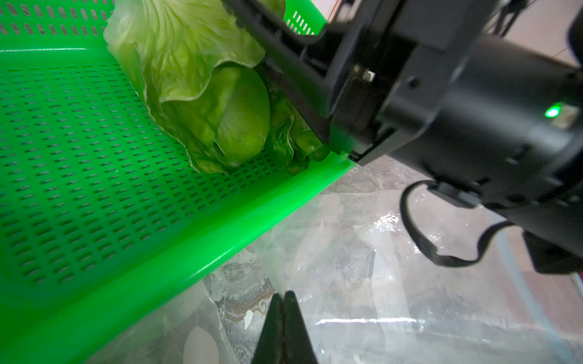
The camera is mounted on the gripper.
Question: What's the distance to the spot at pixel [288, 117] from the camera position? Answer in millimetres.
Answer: Approximately 176 millimetres

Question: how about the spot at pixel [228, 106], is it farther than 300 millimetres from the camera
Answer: No

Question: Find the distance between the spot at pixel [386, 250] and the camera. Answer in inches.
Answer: Approximately 10.8 inches

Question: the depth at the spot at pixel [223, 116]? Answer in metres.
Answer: Approximately 0.133 metres

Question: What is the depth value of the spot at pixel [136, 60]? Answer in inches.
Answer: Approximately 5.1 inches

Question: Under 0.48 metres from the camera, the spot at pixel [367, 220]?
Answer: Yes

